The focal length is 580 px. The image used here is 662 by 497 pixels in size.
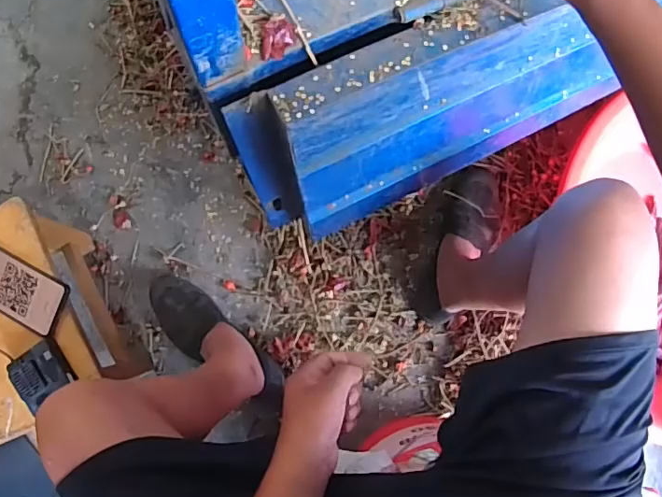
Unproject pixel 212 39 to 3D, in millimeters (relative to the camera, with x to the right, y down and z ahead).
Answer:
(-79, -138, 357)

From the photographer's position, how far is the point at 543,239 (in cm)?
58.7

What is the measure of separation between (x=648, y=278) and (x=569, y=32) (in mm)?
265

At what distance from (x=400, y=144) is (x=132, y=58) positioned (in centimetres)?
68.5

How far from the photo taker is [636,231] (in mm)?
491

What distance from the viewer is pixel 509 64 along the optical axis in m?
0.53

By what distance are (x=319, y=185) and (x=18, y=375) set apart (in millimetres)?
430

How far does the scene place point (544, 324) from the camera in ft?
1.74

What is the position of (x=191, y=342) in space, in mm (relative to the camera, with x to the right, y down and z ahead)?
(-222, 150, 889)

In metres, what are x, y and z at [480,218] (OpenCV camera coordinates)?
(0.256, -0.050, 0.961)

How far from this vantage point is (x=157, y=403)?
56.2 centimetres

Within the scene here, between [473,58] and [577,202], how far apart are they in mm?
195

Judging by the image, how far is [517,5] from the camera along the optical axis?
1.492ft

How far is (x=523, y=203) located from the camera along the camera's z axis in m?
1.02

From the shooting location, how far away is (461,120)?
1.984ft

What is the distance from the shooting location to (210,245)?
0.99 meters
